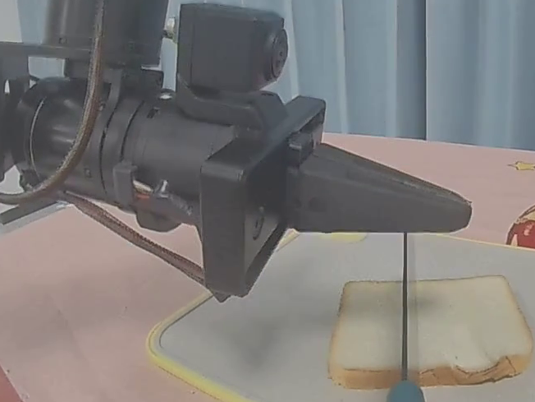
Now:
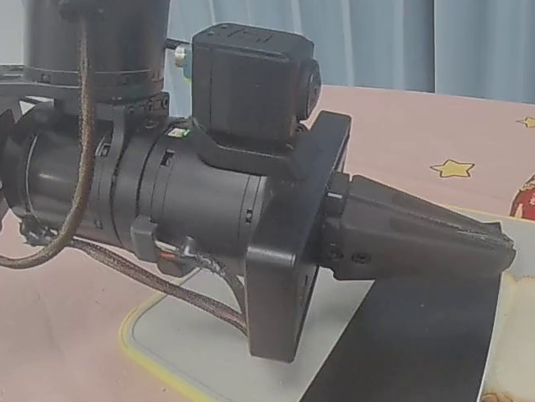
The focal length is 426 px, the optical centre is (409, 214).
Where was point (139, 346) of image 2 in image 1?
[167, 353]
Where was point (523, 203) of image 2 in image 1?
[517, 234]
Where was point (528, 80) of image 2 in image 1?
[516, 128]
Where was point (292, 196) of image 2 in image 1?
moved
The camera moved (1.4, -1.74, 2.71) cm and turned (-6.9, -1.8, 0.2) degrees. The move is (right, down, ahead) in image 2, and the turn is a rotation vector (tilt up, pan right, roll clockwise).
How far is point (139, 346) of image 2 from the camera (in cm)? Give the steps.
Match in image 1: (167, 353)
Lens distortion: too large to triangulate
Depth by eye ≈ 19.2 cm
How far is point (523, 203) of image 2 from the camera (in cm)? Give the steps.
Match in image 1: (517, 234)
Lens distortion: small
Corrected for the turn = (517, 234) rotated by (6.9, 1.8, -0.2) degrees = (532, 182)
Parallax in y = 182 − 203 = -21 px
Pixels from centre = 182 − 214 = -32 px
Depth = (focal length × move down − pixels from centre × move ahead) ÷ parallax = (426 × (-1.74) − (-32) × 2.71) ÷ (-21) = (-741.24 − (-86.72)) ÷ (-21) = -654.52 ÷ (-21) = 31.2 cm
